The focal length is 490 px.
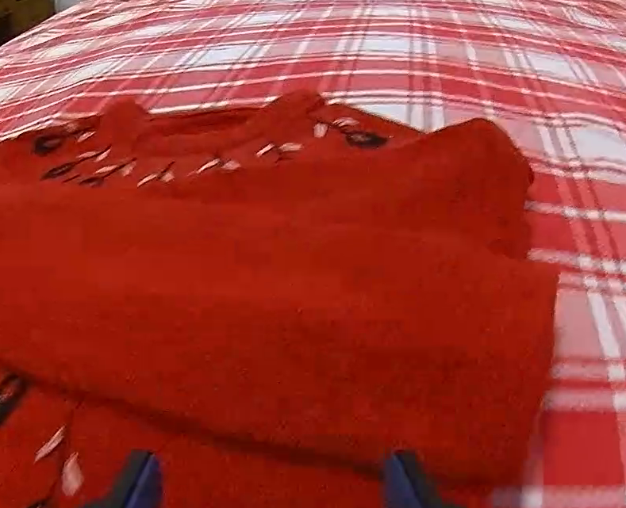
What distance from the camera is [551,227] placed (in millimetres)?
235

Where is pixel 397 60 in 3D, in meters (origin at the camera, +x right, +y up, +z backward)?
(0.080, 0.180, -0.421)

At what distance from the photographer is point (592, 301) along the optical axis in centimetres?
19.4

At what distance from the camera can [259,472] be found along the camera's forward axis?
0.458ft

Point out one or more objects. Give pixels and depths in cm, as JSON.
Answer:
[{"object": "small red knit sweater", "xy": [232, 295], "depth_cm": 18.9}]

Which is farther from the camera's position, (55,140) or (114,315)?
(55,140)

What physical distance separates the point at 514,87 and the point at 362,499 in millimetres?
363

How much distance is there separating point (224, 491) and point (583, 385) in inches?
5.39

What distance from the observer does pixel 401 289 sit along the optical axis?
0.590 ft

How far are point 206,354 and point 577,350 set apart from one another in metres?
0.146

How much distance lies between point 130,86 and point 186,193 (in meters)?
0.252

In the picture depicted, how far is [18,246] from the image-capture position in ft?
0.761

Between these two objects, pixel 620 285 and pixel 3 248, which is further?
pixel 3 248

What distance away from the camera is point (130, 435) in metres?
0.152

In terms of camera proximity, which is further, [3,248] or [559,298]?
[3,248]

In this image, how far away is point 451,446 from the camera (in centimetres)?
13.4

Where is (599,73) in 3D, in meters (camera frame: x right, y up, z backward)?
(0.300, 0.200, -0.422)

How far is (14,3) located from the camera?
1.841 meters
